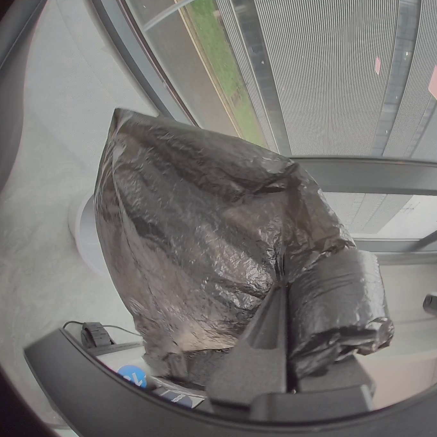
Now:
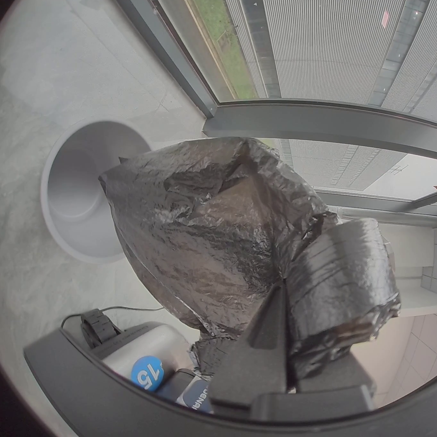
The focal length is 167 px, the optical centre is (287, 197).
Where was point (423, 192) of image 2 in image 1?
[430, 229]
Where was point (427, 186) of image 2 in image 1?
[432, 223]
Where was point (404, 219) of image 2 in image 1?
[416, 259]
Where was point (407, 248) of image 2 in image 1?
[421, 289]
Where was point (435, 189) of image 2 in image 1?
out of view
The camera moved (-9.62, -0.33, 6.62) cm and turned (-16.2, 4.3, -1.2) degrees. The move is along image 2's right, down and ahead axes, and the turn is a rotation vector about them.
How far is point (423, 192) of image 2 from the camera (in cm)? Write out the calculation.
Same point in image 1: (430, 229)
Lens distortion: too large to triangulate
Depth by eye ≈ 151.3 cm
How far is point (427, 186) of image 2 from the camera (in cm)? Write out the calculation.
Same point in image 1: (432, 223)
Lens distortion: too large to triangulate
Depth by eye ≈ 134.3 cm
